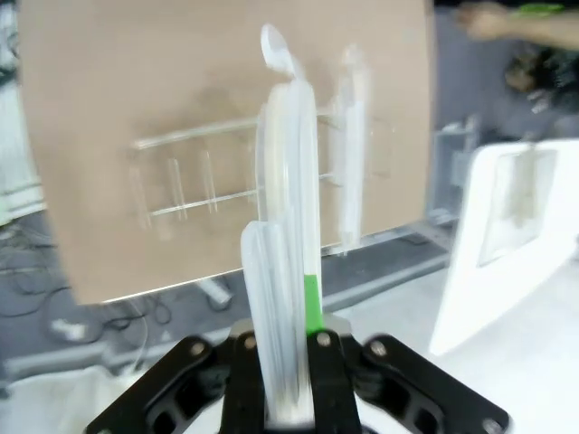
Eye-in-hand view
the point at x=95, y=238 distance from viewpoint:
380 millimeters.
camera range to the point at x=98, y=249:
386 millimeters.
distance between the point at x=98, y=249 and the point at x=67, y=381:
1376 millimeters.
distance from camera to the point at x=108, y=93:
325 millimeters.
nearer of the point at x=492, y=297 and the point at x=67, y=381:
The point at x=492, y=297.
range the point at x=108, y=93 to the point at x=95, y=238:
185 millimeters.
